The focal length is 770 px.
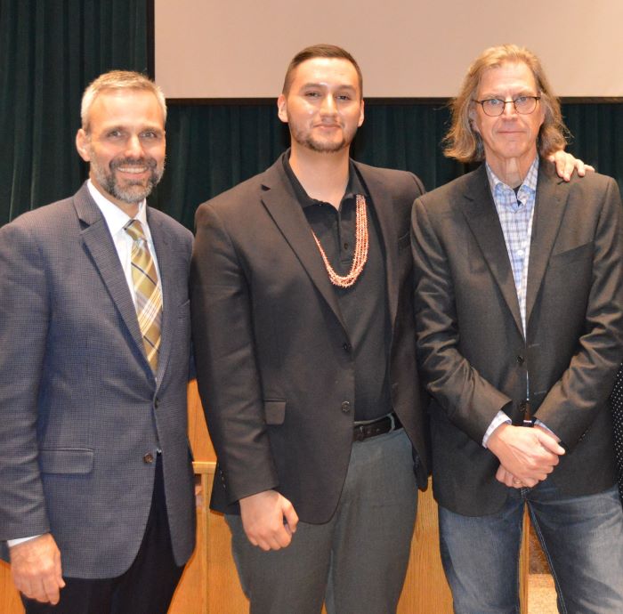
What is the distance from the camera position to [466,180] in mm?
2088

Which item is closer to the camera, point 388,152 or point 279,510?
point 279,510

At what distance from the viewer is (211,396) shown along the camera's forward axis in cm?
191

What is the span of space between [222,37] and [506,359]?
3.65m

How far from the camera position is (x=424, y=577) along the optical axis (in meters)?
2.45

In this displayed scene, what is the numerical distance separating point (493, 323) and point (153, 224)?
91cm

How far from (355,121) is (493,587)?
1278 millimetres

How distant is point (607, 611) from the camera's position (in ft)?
6.11

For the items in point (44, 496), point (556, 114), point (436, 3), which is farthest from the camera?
point (436, 3)

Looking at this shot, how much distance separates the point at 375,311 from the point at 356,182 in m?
0.38

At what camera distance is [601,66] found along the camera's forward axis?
4773 millimetres

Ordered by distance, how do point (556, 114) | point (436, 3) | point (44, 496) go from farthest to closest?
point (436, 3)
point (556, 114)
point (44, 496)

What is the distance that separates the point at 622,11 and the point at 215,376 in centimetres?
402

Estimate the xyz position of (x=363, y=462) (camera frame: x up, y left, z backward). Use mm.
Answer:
(-394, -132, -1963)

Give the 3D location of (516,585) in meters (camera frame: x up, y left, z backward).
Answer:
(-0.72, -0.53, -2.00)

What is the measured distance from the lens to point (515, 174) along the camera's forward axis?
80.3 inches

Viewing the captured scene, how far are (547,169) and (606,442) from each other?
72 centimetres

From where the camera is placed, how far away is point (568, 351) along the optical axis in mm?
1931

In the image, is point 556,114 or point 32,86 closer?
point 556,114

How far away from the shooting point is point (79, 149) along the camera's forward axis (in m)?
2.04

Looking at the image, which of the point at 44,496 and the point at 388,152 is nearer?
the point at 44,496

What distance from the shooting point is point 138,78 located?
203 cm

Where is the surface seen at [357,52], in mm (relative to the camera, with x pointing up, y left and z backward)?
(1592, -287, -4852)
